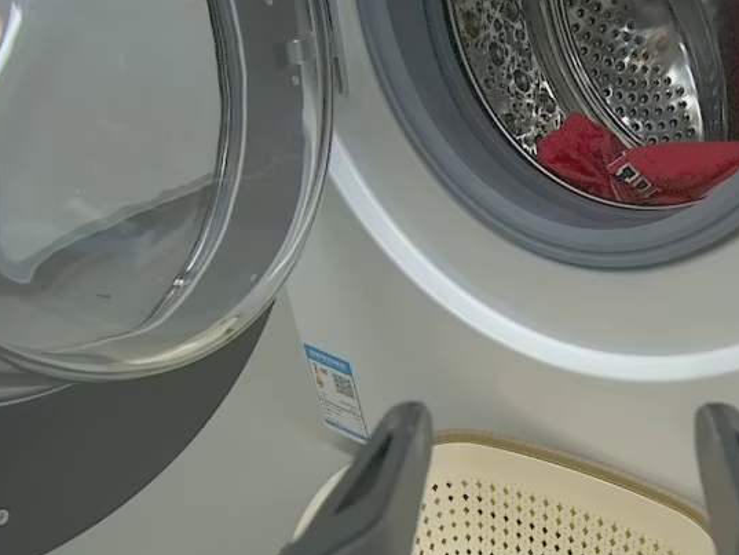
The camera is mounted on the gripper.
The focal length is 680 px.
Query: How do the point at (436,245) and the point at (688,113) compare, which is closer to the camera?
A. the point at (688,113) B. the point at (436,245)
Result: B
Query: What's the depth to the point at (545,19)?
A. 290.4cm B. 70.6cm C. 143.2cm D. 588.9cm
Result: B
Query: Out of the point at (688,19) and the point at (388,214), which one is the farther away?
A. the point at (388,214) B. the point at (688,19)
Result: B
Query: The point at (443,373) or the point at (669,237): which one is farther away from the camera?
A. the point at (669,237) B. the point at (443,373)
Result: B
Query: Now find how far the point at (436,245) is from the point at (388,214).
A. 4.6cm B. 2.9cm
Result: A
